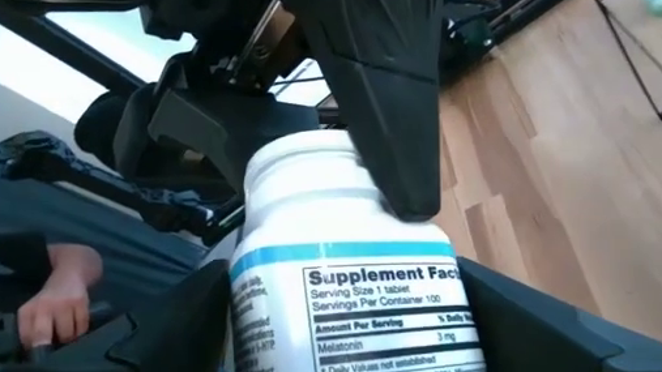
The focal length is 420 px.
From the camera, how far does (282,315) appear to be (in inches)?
3.03

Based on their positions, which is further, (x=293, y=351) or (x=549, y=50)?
(x=549, y=50)

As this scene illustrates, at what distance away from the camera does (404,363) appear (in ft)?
0.243

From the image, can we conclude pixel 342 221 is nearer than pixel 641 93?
Yes

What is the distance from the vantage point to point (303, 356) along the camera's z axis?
7.3cm

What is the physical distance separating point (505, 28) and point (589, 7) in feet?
0.301

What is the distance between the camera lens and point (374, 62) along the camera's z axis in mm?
102

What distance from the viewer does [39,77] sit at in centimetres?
251.8

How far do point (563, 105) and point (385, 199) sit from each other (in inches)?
17.42

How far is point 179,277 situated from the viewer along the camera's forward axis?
2.466 m

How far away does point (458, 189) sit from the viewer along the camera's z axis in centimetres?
50.6

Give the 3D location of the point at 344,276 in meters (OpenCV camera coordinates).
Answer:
(0.002, 0.017, 0.079)

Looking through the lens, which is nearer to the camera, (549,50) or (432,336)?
(432,336)

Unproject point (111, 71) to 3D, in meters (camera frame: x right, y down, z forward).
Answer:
(-0.316, -0.165, 0.594)

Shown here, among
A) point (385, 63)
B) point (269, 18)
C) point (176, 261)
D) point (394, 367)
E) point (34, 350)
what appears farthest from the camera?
point (176, 261)

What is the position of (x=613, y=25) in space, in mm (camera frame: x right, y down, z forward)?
(294, -167, 465)

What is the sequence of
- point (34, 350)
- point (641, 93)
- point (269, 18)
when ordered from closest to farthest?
point (269, 18) → point (641, 93) → point (34, 350)

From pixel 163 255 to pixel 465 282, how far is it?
2.586 metres

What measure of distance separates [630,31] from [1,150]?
3.127 ft

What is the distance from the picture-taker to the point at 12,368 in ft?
0.114

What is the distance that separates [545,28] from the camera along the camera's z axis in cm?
53.2

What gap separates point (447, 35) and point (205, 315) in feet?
1.923

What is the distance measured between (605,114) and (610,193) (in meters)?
0.087
